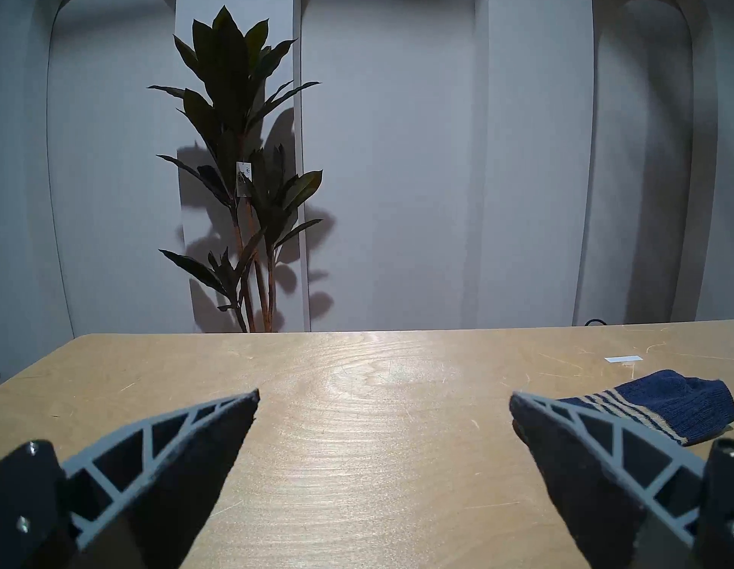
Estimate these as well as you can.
Estimate the real-world distance between the spot at pixel (x=164, y=128) and the spot at pixel (x=529, y=259). Use a full sentence.
Answer:
Measured in 3D, the distance from the spot at pixel (x=164, y=128) to the spot at pixel (x=529, y=259) is 1.80m.
Pick the nearer of the spot at pixel (x=87, y=112) and the spot at pixel (x=46, y=394). Use a full sentence.
Answer:
Comparing how far the spot at pixel (x=87, y=112) and the spot at pixel (x=46, y=394) are from the camera, the nearer is the spot at pixel (x=46, y=394).
distance from the spot at pixel (x=436, y=62) to the spot at pixel (x=46, y=394)? Use a full sentence.
Answer:
Going straight from the spot at pixel (x=436, y=62) to the spot at pixel (x=46, y=394) covers 1.83m.
Judge whether the spot at pixel (x=46, y=311) lies more than 0.93m away from the camera.
Answer:
yes
